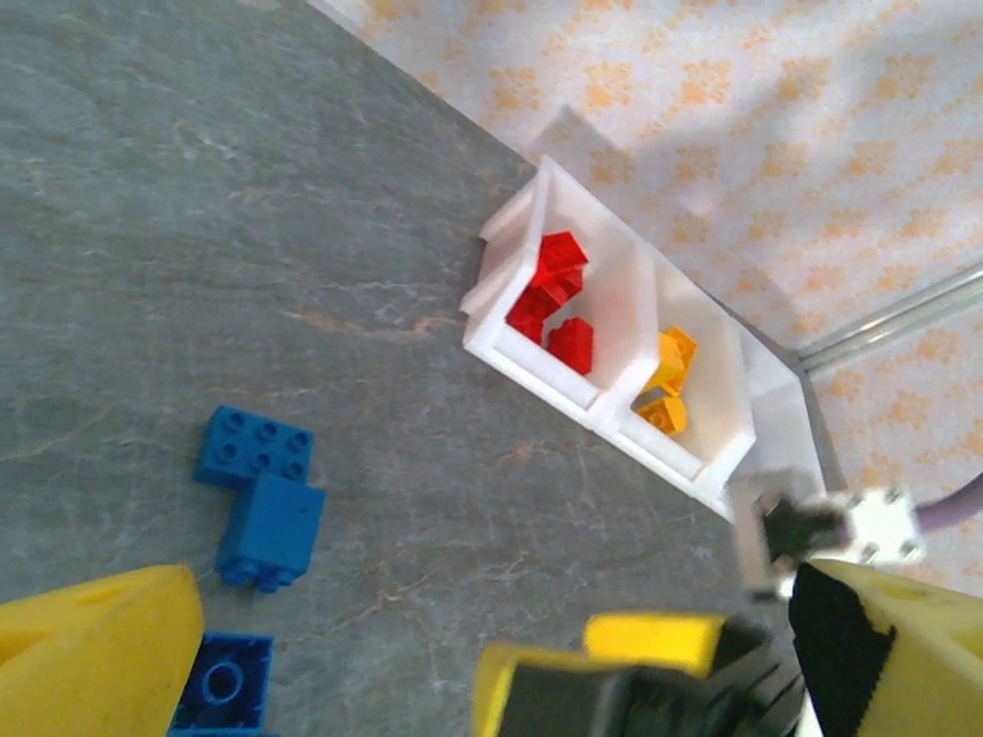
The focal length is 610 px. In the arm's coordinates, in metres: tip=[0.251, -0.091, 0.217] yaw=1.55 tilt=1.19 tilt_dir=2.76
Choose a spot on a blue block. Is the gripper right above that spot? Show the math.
Blue block: at (243, 446)
Going straight down, the gripper lands at: (137, 703)
Error right in the image: about 0.010 m
Error up in the image: about 0.105 m
Image right, in the arm's axes = (cos(yaw), sin(yaw)) = (cos(1.55), sin(1.55)) = (0.021, 1.000)
Image up, in the arm's axes = (-sin(yaw), cos(yaw)) = (-1.000, 0.021)
Move = error right * image right + error up * image up = 0.010 * (0.021, 1.000) + 0.105 * (-1.000, 0.021) = (-0.105, 0.012) m
Target = tip + move = (0.251, -0.091) + (-0.105, 0.012) = (0.146, -0.079) m
Distance to move = sqrt((-0.105)^2 + 0.012^2) = 0.106 m
Lined up (within 0.02 m)? 0.106 >= 0.02, so no
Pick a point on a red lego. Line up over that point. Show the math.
Red lego: at (572, 341)
Going straight down, the gripper lands at: (137, 703)
Error right in the image: about 0.230 m
Error up in the image: about 0.262 m
Image right, in the arm's axes = (cos(yaw), sin(yaw)) = (cos(1.55), sin(1.55)) = (0.021, 1.000)
Image up, in the arm's axes = (-sin(yaw), cos(yaw)) = (-1.000, 0.021)
Move = error right * image right + error up * image up = 0.230 * (0.021, 1.000) + 0.262 * (-1.000, 0.021) = (-0.257, 0.236) m
Target = tip + move = (0.251, -0.091) + (-0.257, 0.236) = (-0.006, 0.145) m
Distance to move = sqrt((-0.257)^2 + 0.236^2) = 0.349 m
Lined up before the move (within 0.02 m)? 0.349 >= 0.02, so no
